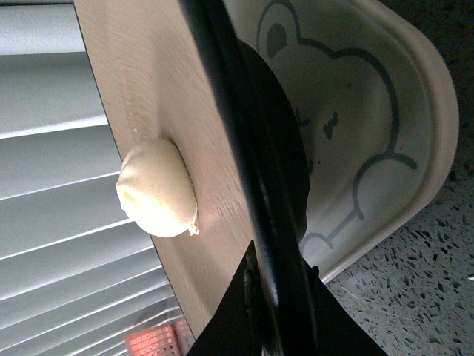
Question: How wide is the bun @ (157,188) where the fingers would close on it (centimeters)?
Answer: 4.2 cm

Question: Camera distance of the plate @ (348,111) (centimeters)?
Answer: 9.7 cm

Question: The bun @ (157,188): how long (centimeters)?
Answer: 5.9 cm

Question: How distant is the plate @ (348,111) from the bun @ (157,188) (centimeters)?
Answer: 10.8 cm

